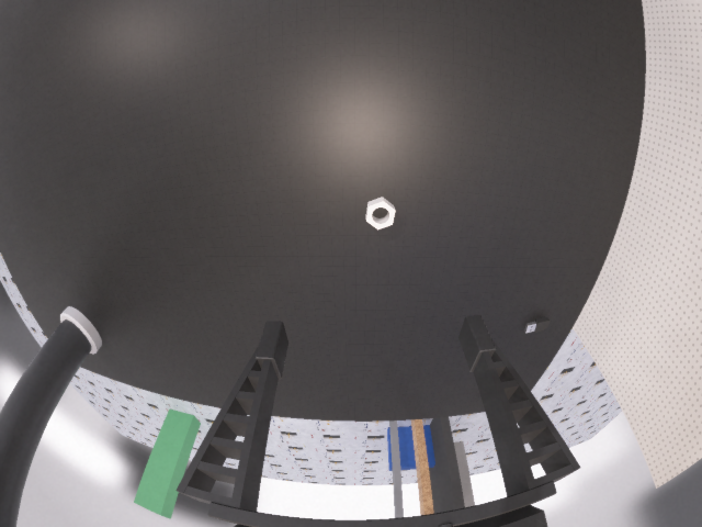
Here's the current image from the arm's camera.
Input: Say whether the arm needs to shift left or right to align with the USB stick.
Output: right
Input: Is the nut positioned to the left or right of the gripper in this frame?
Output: right
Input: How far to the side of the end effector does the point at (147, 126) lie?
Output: left: 0.177 m
